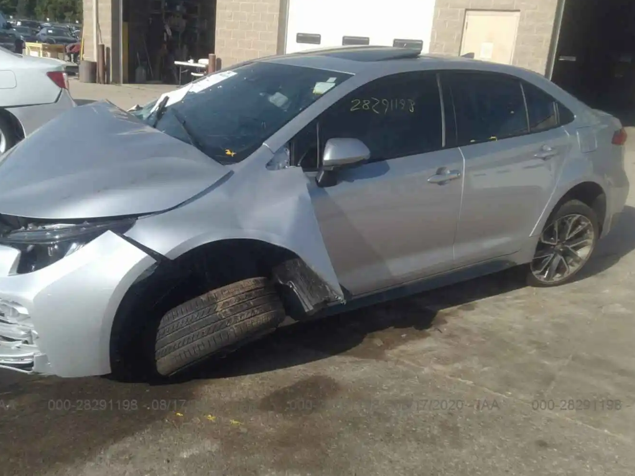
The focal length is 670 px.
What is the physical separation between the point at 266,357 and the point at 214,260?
34.2 inches

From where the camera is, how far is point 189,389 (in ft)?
11.1

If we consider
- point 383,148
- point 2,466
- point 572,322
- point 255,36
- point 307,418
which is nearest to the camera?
point 2,466

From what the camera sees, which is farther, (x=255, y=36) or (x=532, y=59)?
(x=255, y=36)

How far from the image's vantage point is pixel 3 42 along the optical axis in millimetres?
16729

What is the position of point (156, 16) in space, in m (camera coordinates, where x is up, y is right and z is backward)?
(6.52, -4.72, -19.48)

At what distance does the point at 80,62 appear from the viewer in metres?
18.6

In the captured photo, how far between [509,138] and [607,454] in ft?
6.77

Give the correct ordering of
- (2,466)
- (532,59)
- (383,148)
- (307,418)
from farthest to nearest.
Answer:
1. (532,59)
2. (383,148)
3. (307,418)
4. (2,466)

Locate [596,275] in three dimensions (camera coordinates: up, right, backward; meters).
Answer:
(-0.30, 2.27, -5.62)

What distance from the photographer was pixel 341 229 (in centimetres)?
358

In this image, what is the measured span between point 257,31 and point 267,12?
475 mm

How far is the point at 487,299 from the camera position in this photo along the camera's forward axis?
4.90 m

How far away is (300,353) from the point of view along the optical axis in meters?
3.84

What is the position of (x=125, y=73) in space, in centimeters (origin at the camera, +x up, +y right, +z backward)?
(462, -540, -1859)

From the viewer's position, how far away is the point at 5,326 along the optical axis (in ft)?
9.38

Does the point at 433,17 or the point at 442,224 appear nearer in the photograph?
the point at 442,224

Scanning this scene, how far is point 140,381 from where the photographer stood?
316 cm

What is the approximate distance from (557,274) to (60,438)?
373 cm

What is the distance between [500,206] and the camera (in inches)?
172

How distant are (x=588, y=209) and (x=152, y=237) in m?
3.45

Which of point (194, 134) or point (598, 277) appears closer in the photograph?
point (194, 134)

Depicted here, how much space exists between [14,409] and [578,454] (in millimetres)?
2622
